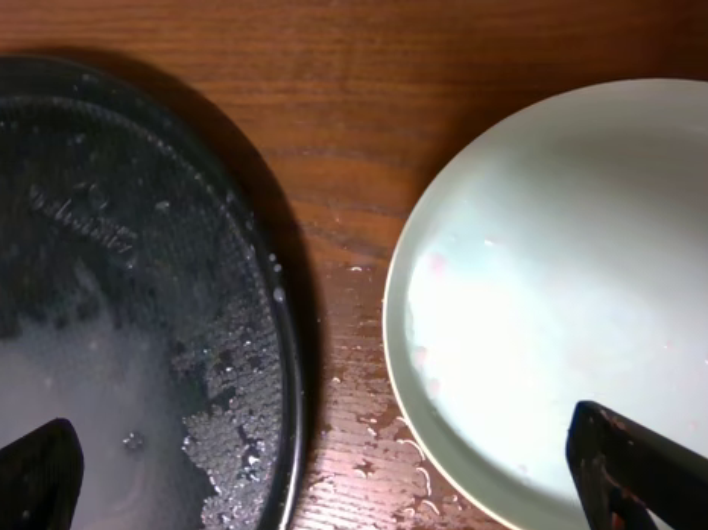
the plate at <527, 319> camera depth: 21.5 cm
gripper lateral delta to the plate at <527, 319>: right 9.5 cm
